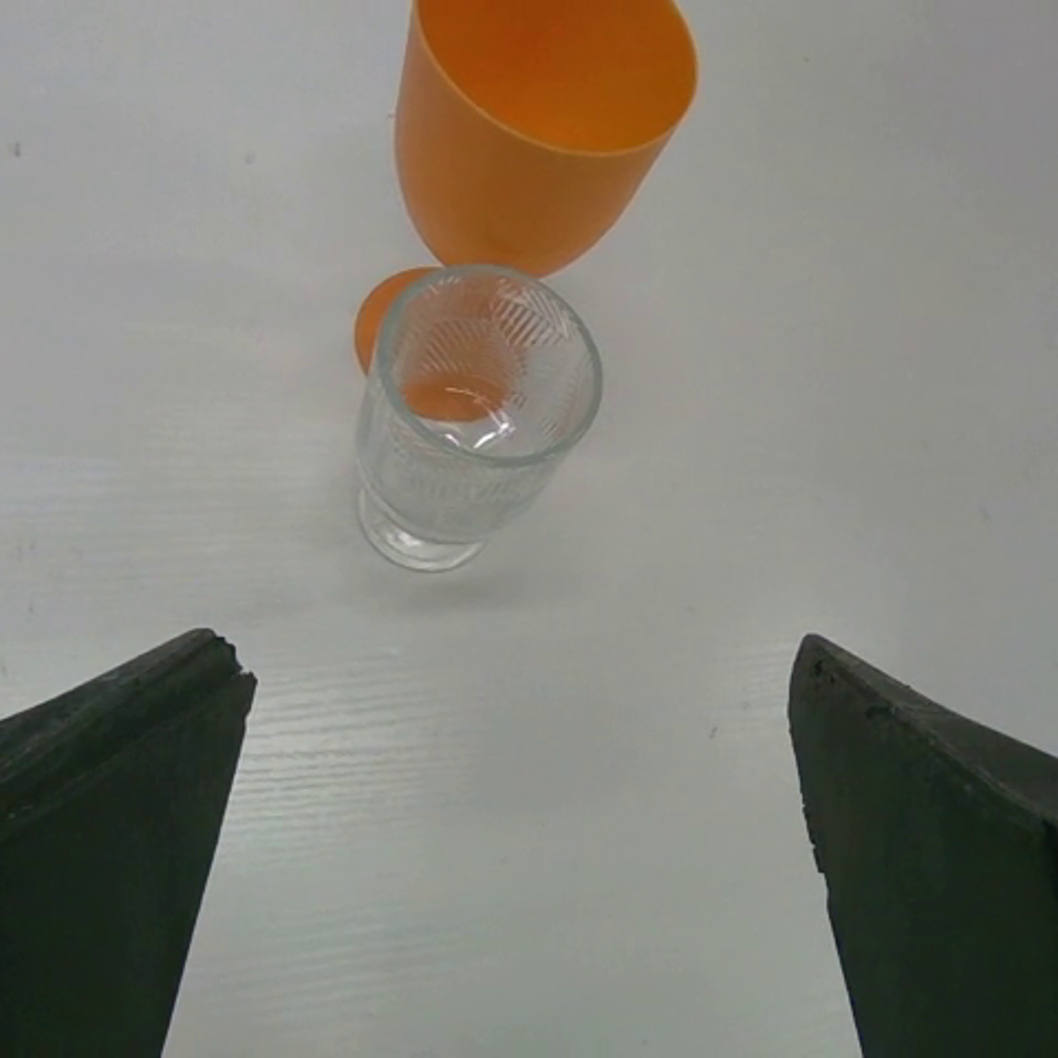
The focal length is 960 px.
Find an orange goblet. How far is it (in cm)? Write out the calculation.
Location: (545, 82)
Opposite edges: (395, 138), (668, 138)
Size in pixels = 668 − 395 = 273 px
Actual size ≈ 7.8 cm
Depth = focal length × actual size / size in pixels = 960 × 7.8 / 273 = 27.4 cm
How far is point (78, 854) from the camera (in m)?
0.098
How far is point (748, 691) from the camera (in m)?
0.391
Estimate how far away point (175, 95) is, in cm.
40.8
